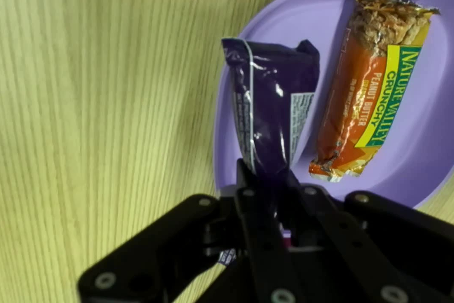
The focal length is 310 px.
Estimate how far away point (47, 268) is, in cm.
28.4
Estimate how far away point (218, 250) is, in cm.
12.6
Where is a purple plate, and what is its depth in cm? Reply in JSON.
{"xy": [436, 137], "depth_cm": 24.6}
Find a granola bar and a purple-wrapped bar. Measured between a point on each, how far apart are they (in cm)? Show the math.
Granola bar: pixel (369, 94), depth ≈ 20.0 cm
Purple-wrapped bar: pixel (275, 97), depth ≈ 11.7 cm
Gap in the image plane ≈ 8.1 cm
Depth gap = 20.0 - 11.7 = 8.3 cm
Distance = √(gap in the image plane² + depth gap²) = √(8.1² + 8.3²) = 11.6 cm
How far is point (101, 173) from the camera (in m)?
0.24
